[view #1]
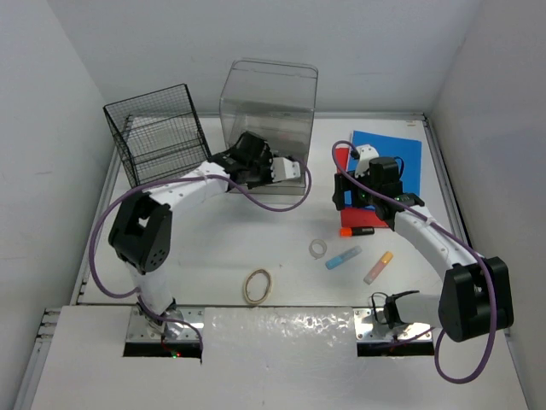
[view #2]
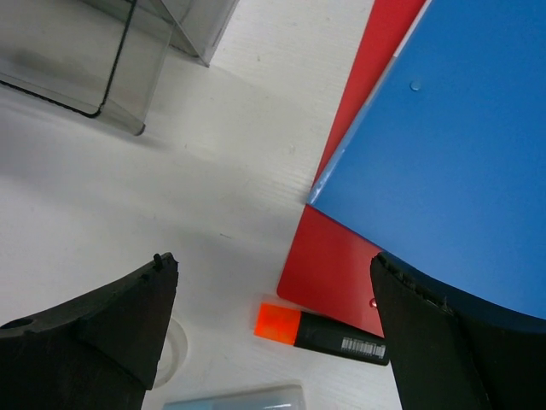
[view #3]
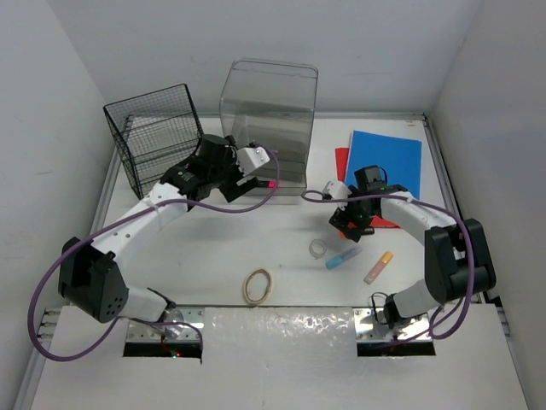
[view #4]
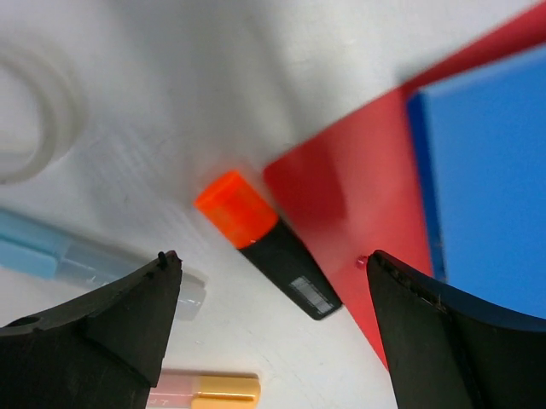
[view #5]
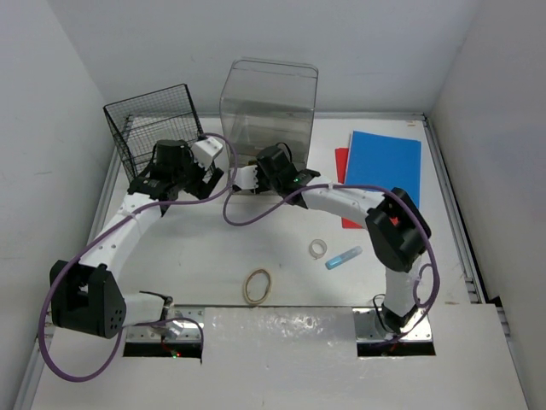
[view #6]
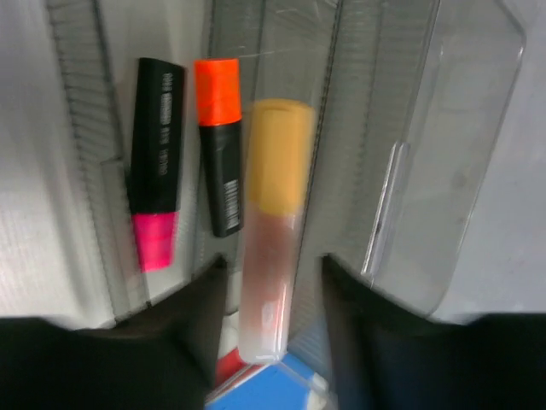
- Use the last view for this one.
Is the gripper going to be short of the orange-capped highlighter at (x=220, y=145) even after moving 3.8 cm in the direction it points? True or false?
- True
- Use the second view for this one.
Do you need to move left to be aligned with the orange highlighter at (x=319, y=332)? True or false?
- False
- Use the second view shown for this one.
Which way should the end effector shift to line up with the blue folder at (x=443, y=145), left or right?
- Right
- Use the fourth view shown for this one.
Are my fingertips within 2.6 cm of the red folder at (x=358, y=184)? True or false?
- False
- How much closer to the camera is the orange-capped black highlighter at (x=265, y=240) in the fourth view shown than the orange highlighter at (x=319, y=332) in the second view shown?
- 8.8 cm
